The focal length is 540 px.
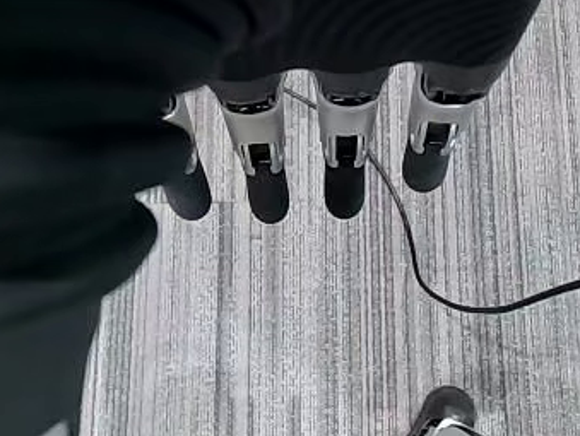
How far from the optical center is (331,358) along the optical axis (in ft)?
2.02

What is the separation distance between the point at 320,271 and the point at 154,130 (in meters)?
0.58

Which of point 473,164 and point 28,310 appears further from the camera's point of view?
point 473,164

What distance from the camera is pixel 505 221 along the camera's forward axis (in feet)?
2.08

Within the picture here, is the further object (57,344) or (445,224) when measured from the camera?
(445,224)

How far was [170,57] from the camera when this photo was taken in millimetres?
60

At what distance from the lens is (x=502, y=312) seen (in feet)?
2.00

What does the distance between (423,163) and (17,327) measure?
13.8cm

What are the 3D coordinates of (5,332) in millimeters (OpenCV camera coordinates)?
(-29, 12, 56)

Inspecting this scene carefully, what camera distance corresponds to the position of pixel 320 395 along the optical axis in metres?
0.61

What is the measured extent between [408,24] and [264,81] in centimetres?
4.4

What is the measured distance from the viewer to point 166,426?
0.62 metres

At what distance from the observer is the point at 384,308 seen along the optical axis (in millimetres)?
623

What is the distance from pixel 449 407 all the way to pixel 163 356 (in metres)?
0.33

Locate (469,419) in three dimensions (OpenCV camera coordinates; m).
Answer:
(0.196, 0.220, 0.567)

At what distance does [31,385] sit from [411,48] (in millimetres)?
76

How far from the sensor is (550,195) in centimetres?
63.7

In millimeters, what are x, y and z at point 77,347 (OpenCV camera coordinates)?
(-26, 16, 67)

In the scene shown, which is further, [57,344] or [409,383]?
[409,383]

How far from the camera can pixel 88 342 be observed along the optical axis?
71mm
